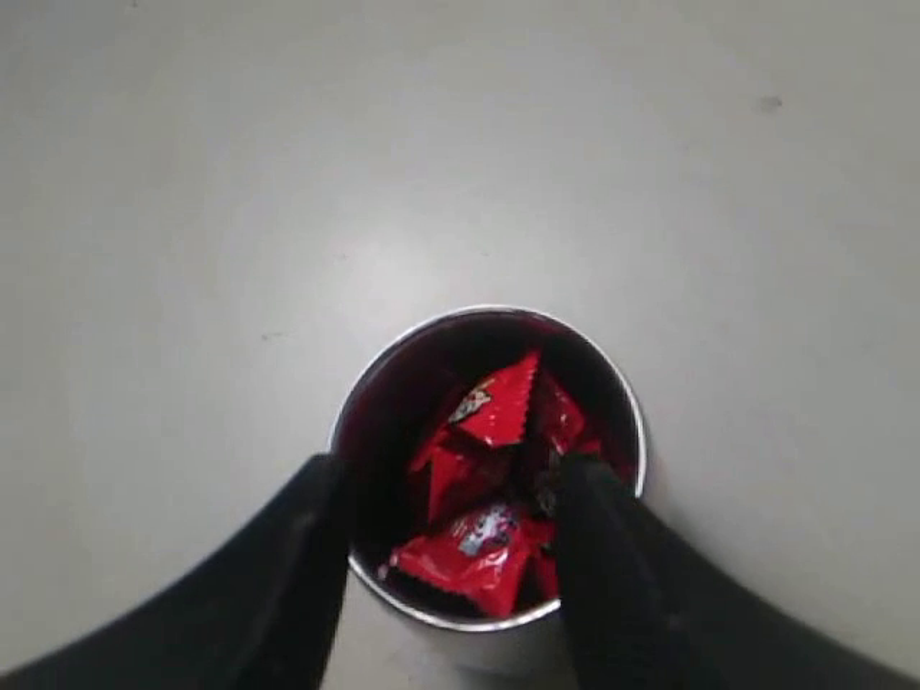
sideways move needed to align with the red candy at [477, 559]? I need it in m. right by 0.005 m
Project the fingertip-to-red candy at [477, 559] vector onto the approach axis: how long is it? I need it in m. 0.016 m
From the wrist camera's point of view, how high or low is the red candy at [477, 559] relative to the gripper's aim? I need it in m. down by 0.025 m
